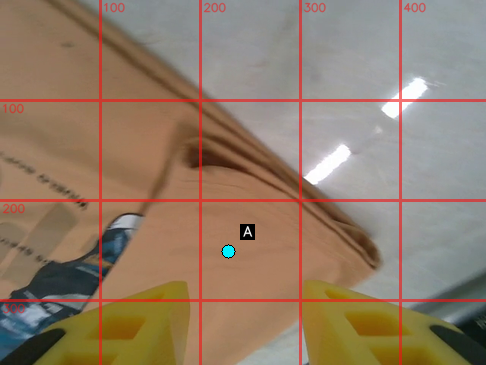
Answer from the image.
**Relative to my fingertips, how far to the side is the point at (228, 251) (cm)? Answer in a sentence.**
For the fingers to line up with the point at (228, 251), the hand should shift 0.9 centimetres to the left.

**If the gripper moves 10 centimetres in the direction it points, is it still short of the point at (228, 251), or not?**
No.

